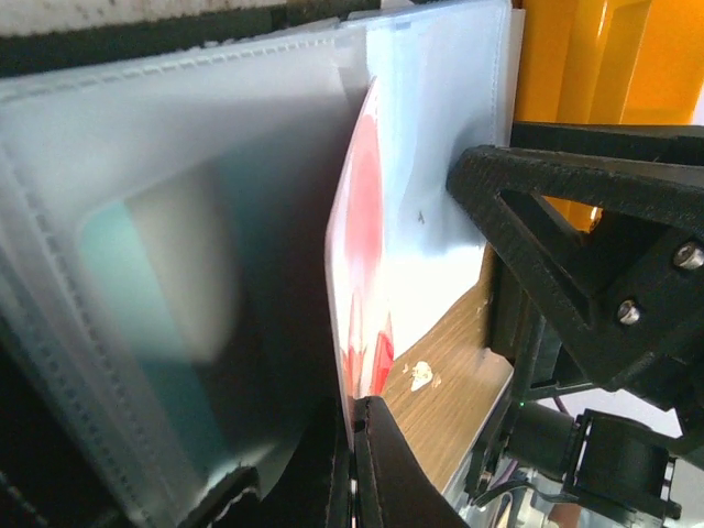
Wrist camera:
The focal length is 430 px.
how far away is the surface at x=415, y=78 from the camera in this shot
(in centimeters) 9.7 centimeters.
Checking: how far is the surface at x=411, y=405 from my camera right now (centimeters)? 18.4 centimeters.
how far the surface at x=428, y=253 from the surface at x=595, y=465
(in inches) 13.8 inches.
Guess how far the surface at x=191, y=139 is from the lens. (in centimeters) 6.1 centimeters.
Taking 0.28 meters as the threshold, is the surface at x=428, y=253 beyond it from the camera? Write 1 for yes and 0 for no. 0
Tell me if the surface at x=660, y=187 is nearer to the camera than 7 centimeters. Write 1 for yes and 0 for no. 0
